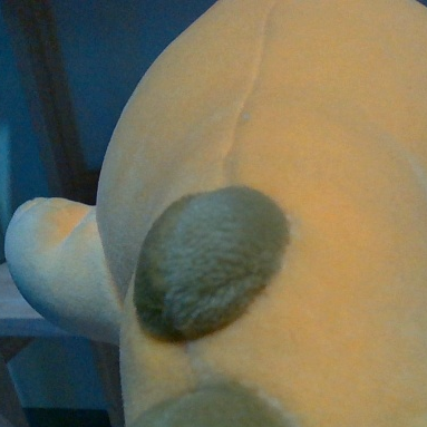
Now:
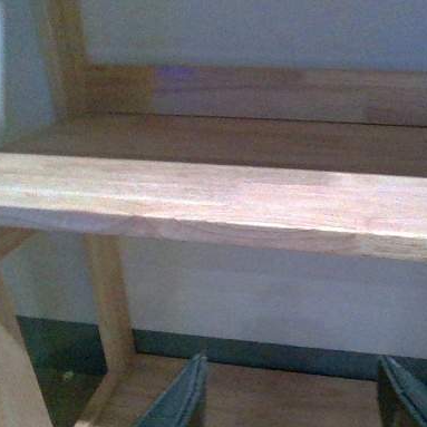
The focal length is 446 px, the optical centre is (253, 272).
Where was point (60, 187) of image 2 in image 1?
hidden
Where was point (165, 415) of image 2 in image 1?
on the gripper
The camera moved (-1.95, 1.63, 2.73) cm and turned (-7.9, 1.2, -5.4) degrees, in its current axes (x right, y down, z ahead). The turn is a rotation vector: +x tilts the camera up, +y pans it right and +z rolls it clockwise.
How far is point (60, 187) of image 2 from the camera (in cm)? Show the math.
Match in image 1: hidden, so can't triangulate
Depth ≈ 33.0 cm
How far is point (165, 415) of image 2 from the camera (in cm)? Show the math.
Match in image 1: it moves with the camera, so can't triangulate
Depth ≈ 7.8 cm
